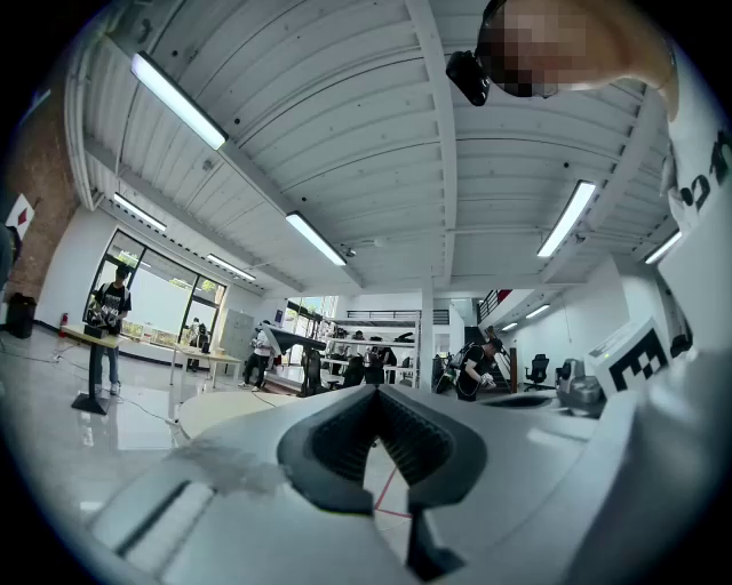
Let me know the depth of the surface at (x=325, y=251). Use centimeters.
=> 202.0 cm.
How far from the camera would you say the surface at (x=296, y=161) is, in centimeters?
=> 121.5 cm.
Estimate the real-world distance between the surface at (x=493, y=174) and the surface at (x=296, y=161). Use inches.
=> 66.9 in.
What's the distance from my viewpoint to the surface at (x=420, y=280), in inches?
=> 118.3 in.
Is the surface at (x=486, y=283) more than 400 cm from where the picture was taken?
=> No.
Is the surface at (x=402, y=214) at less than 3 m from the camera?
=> Yes.
